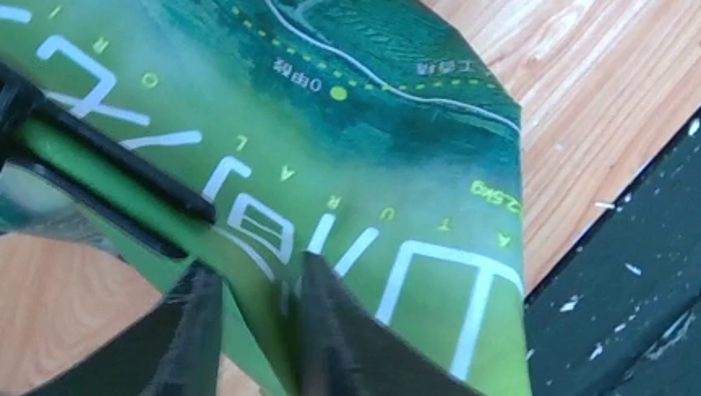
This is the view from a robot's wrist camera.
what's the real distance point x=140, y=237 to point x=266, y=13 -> 7.7 cm
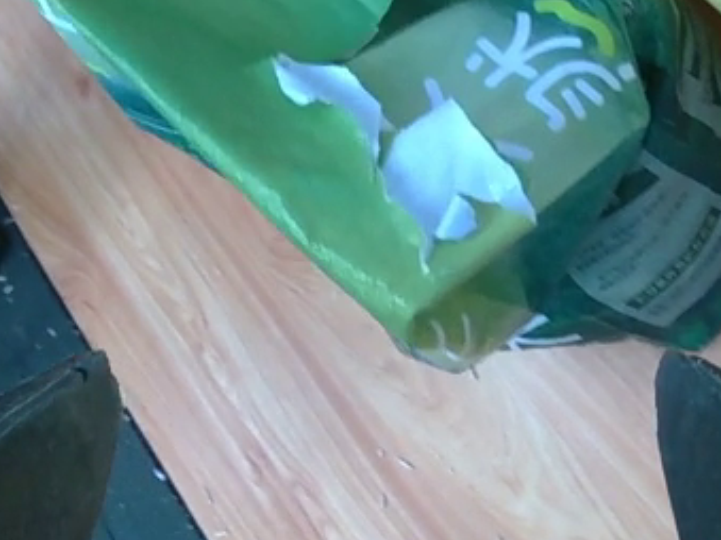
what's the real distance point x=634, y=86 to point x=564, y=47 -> 1.8 cm
